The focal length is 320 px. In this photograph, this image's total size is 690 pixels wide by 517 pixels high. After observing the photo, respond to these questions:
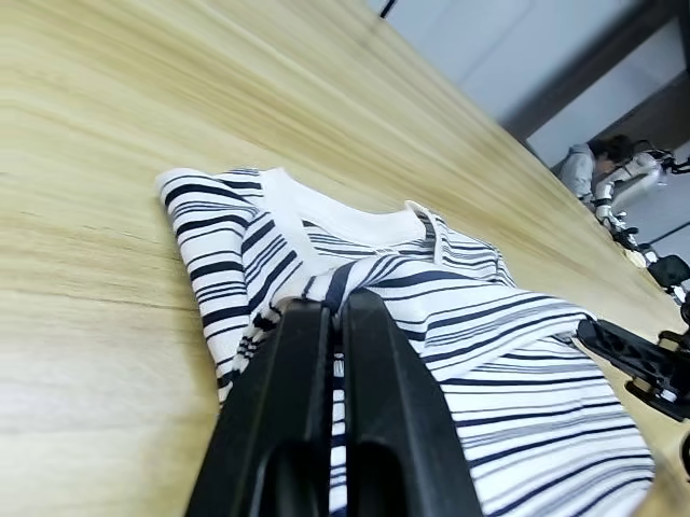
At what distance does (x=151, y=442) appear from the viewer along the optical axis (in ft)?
0.30

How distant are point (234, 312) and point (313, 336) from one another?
0.05m

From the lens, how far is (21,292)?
0.295 ft

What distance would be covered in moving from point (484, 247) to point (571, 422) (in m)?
0.15

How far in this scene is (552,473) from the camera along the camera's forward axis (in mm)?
167

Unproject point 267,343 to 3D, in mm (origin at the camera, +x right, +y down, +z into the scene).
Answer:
(-17, 14, 71)

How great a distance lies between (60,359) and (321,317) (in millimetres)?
73

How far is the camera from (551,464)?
170 mm

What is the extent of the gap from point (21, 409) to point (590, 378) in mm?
311

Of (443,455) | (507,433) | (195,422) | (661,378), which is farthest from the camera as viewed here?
(661,378)

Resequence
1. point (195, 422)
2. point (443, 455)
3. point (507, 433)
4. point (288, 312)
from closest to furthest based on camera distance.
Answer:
point (443, 455) < point (288, 312) < point (195, 422) < point (507, 433)

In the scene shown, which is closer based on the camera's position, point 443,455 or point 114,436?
point 443,455

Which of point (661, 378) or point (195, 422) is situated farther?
point (661, 378)

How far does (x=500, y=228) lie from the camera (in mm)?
429

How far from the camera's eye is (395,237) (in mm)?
215

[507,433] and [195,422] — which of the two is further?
[507,433]

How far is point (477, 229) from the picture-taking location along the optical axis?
14.57 inches

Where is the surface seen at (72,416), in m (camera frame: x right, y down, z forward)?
(-0.071, 0.036, 0.084)

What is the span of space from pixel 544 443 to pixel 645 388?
152mm

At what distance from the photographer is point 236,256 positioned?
122mm

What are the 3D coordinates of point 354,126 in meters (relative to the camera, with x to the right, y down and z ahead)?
(0.006, -0.140, 0.304)

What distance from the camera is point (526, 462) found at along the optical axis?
0.16 m

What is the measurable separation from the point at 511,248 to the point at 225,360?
39.8 centimetres
